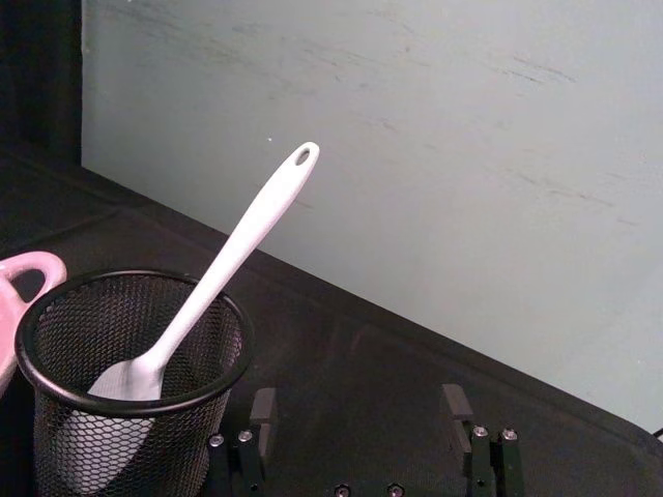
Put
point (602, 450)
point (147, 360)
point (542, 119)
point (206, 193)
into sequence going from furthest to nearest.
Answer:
point (206, 193), point (542, 119), point (602, 450), point (147, 360)

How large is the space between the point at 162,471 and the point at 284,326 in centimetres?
19.7

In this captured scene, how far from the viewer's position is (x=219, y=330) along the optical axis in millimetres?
208

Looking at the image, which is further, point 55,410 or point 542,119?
point 542,119

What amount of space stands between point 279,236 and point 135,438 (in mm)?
661

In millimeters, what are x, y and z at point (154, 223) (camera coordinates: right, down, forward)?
(-188, -28, 434)

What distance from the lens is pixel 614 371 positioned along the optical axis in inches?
27.74

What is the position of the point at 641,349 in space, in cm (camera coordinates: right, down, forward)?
(52.1, 16.8, 67.7)

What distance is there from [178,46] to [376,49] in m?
0.363

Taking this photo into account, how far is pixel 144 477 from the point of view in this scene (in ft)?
0.543

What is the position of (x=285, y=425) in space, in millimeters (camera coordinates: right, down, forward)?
(-32, 123, 284)

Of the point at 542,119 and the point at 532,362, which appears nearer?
the point at 542,119

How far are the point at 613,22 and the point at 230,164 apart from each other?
632mm

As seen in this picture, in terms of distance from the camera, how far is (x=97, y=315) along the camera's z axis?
0.188 meters

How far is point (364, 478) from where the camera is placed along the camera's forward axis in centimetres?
26.6

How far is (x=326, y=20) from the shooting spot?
639mm

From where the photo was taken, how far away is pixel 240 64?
2.319ft

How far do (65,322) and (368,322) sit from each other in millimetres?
275

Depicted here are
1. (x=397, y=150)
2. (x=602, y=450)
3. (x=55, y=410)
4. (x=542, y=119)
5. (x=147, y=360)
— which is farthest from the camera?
(x=397, y=150)

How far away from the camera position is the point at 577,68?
1.849 ft

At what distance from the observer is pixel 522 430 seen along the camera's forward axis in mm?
339

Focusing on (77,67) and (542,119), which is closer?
(542,119)

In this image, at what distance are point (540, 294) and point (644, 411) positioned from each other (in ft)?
0.958
